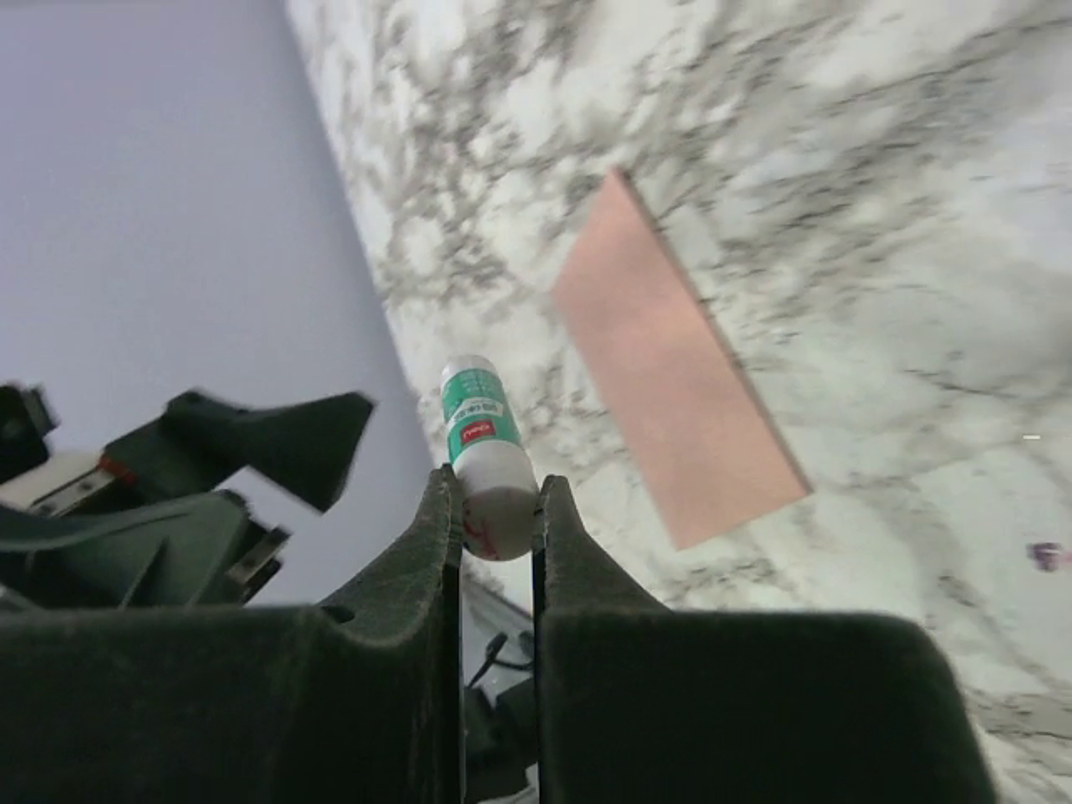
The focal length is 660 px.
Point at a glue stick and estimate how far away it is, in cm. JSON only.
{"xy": [493, 468], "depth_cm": 14.3}
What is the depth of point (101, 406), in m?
0.685
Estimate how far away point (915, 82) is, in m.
0.173
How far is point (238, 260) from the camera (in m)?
0.746
